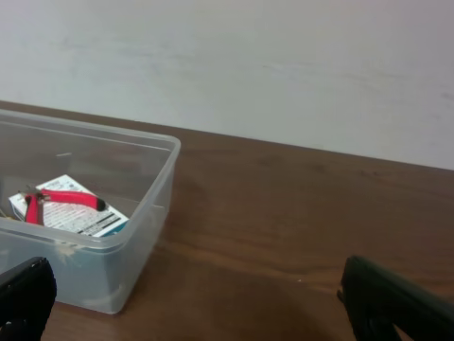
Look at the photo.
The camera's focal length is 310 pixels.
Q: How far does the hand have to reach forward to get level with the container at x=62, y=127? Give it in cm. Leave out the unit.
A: 29.7
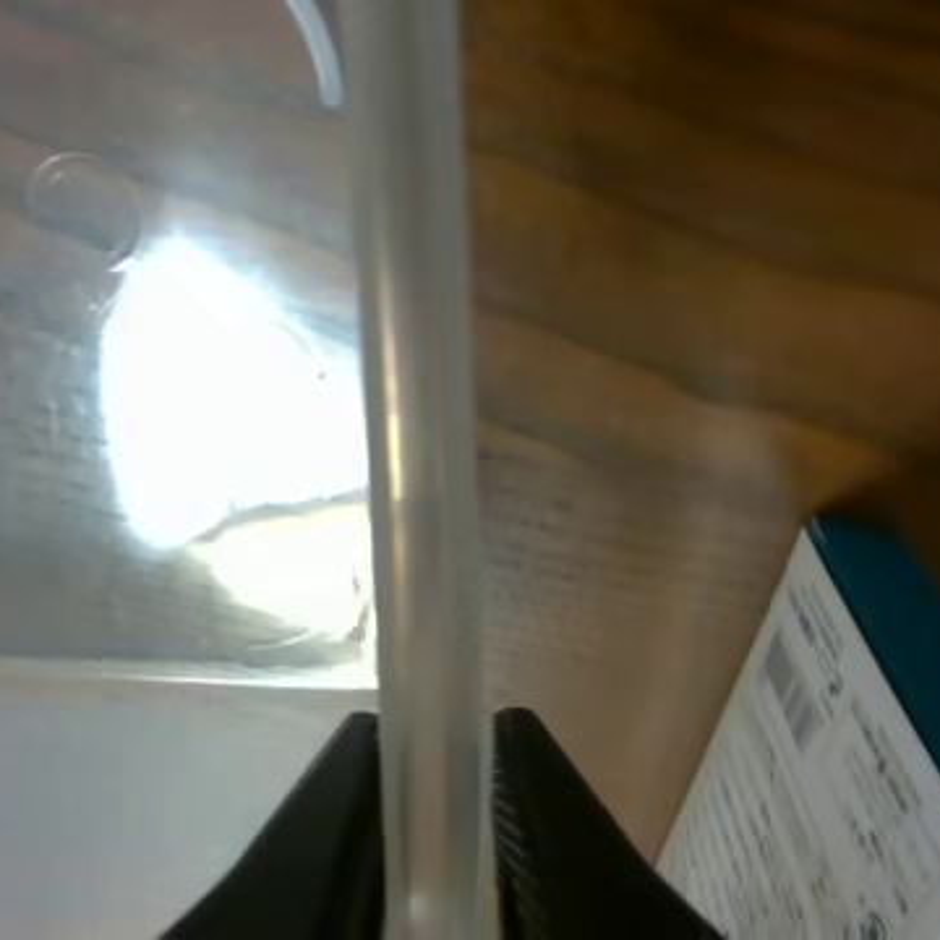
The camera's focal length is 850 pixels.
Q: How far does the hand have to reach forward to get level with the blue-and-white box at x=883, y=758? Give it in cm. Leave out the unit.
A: 2.5
